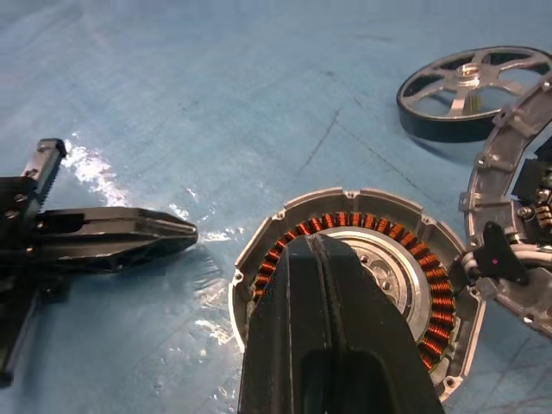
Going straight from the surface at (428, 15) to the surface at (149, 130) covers 277 millimetres.
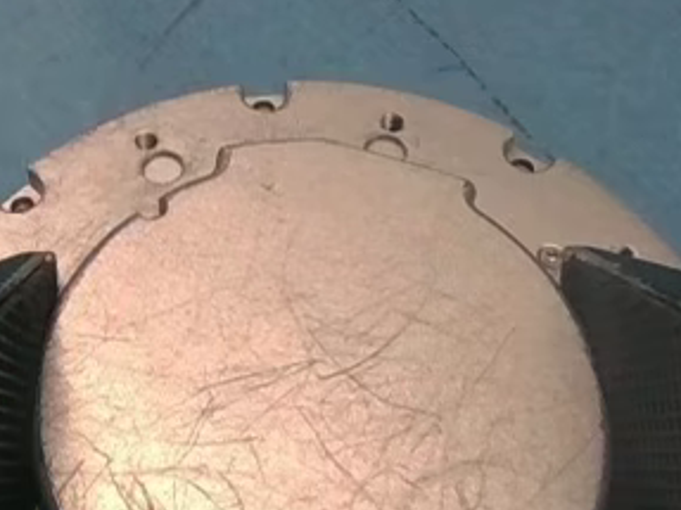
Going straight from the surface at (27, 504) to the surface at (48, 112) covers 96 millimetres.
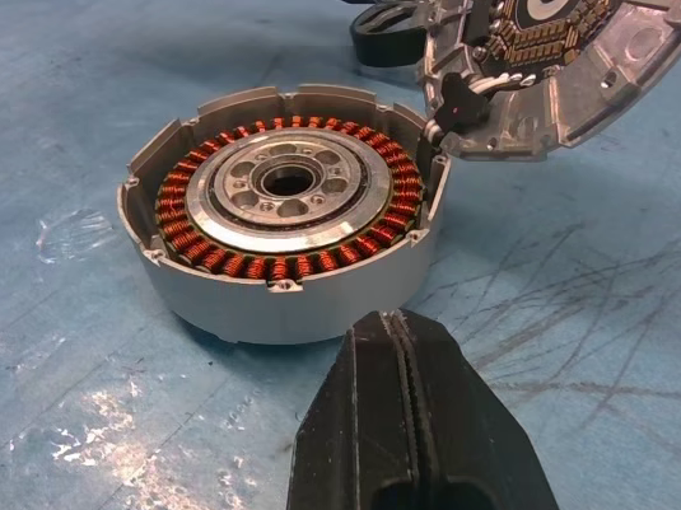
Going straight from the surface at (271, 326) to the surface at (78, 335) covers 66 millimetres.
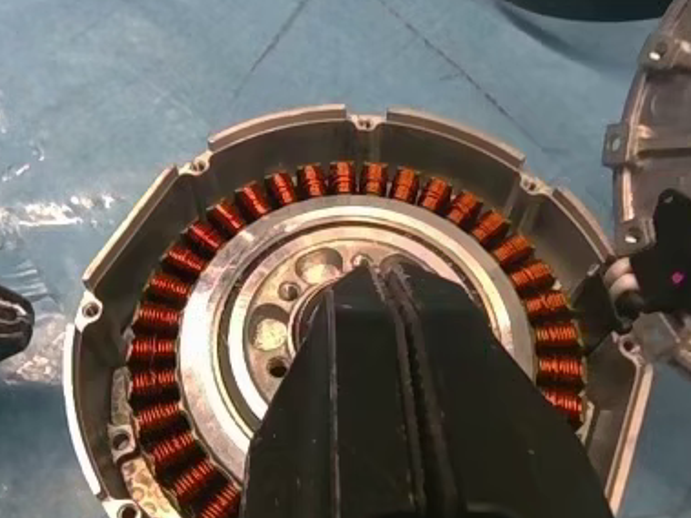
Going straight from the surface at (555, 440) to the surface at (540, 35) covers 165 millimetres.
